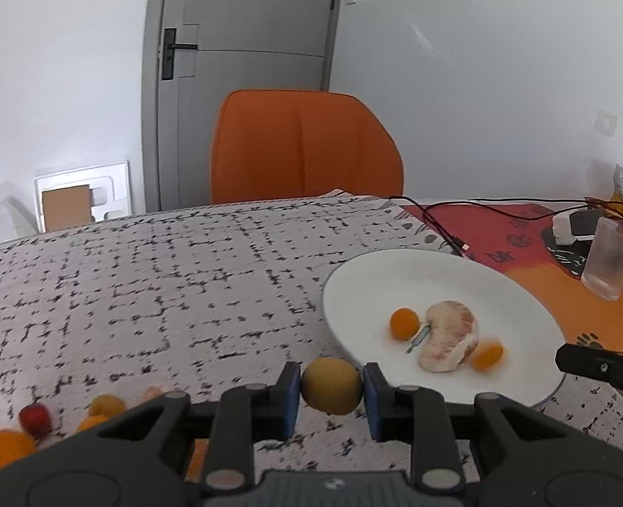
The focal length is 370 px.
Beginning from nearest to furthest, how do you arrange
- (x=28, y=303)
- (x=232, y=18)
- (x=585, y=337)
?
(x=28, y=303) → (x=585, y=337) → (x=232, y=18)

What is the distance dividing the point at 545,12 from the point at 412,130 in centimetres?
64.8

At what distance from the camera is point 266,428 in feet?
0.30

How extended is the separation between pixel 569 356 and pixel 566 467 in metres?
0.16

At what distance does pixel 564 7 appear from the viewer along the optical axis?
590 mm

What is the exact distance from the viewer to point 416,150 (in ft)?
4.00

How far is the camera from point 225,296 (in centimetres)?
32.0

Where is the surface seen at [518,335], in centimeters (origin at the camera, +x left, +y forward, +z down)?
(-18.2, 28.3, 7.0)

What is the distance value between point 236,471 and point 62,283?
0.35 meters

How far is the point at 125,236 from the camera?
0.42m

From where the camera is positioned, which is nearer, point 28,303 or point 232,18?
point 28,303

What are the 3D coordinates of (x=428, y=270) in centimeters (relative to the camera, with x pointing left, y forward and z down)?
(-11.5, 34.9, 1.6)

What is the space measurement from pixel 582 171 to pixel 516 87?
0.29 metres

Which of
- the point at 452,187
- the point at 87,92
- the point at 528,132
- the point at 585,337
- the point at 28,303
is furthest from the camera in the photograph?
the point at 87,92

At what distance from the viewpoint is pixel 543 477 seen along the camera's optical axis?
0.159ft

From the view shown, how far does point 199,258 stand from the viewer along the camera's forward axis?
381 millimetres

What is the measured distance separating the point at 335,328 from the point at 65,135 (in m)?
1.62

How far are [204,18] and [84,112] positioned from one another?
0.65m

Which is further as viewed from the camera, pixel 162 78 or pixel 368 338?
pixel 162 78

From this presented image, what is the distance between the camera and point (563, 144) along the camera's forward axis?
706 millimetres

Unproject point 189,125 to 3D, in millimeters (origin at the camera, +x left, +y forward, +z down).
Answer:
(547, 1520, -579)

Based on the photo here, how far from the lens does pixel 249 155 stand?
2.350ft

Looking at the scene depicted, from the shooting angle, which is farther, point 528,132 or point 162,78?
point 162,78
